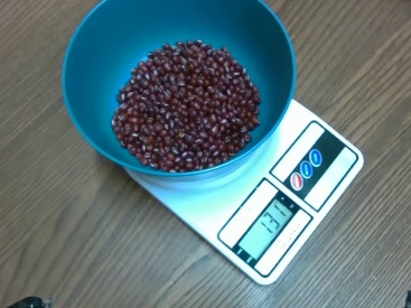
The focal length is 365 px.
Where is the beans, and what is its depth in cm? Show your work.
Location: (187, 104)
Edge pixels: (135, 155), (238, 63)
Span in the image = √((238 − 135)² + (155 − 63)²) = 138 px
Physical span ≈ 12.0 cm
Depth = focal length × physical span / span in the image = 365 × 12.0 / 138 = 31.7 cm
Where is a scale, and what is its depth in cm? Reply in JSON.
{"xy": [288, 213], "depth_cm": 31.4}
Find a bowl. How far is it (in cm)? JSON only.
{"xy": [93, 55], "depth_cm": 28.5}
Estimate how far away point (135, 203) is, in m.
0.335
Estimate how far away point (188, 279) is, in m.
0.315
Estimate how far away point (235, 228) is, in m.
0.307
